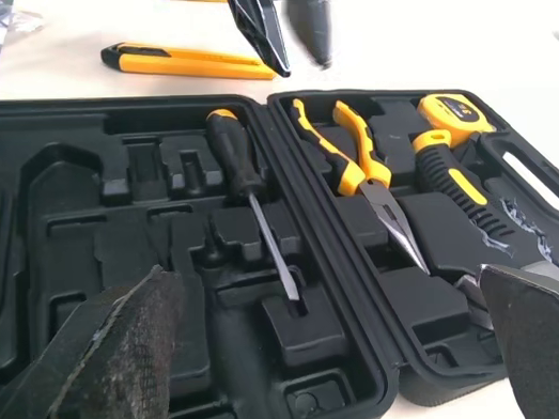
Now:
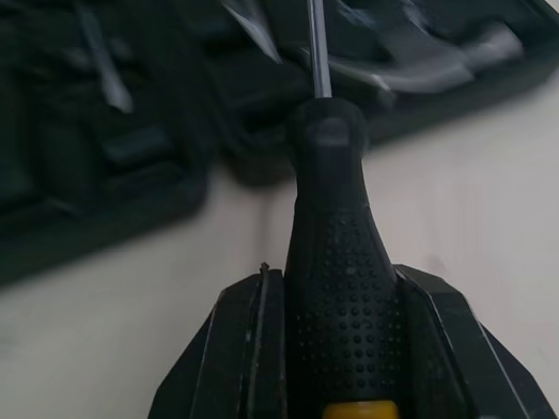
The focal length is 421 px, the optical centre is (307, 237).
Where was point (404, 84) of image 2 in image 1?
hidden
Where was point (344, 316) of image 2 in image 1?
out of view
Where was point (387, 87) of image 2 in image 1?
hidden
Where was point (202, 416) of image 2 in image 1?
on the gripper
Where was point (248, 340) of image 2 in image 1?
on the gripper
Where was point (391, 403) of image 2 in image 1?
out of view
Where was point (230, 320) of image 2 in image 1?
on the gripper
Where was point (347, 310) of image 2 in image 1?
out of view
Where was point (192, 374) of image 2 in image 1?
on the gripper
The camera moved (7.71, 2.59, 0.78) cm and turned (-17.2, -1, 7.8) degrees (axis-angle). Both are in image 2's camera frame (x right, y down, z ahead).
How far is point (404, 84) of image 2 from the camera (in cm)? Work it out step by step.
Match in image 1: hidden, so can't triangulate
Depth by eye ≈ 19.0 cm
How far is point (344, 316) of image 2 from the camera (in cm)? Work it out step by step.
Match in image 1: out of view, so can't triangulate
Depth by eye ≈ 7.4 cm
